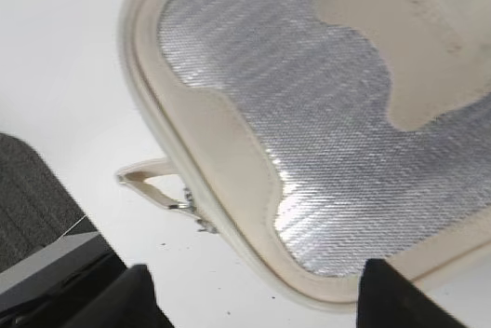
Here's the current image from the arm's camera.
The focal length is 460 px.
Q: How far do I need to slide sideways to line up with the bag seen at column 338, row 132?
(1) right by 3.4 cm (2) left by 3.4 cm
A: (1) right by 3.4 cm
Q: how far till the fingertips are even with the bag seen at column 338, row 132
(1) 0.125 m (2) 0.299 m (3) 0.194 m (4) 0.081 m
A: (4) 0.081 m
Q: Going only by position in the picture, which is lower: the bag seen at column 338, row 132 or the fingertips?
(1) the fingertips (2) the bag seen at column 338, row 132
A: (1) the fingertips
